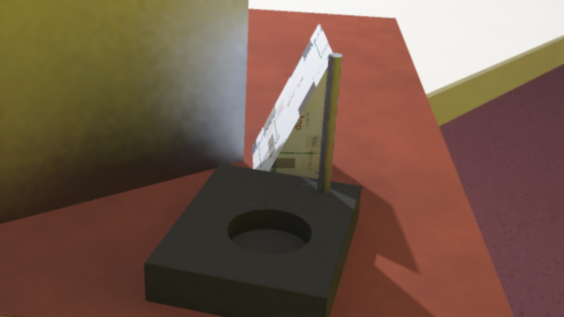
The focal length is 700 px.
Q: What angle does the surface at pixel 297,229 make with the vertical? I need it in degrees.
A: 0
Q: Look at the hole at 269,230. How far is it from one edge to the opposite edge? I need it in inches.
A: 1.2
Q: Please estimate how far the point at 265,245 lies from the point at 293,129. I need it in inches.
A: 2.3
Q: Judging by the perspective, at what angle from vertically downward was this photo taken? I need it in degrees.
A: 64
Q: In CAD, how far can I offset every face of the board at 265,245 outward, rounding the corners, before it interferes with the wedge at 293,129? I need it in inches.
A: 0.2
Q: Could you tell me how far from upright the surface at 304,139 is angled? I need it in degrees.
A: 0
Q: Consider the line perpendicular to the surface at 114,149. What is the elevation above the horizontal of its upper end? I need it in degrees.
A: 0
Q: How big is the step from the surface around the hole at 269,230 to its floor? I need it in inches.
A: 0.4
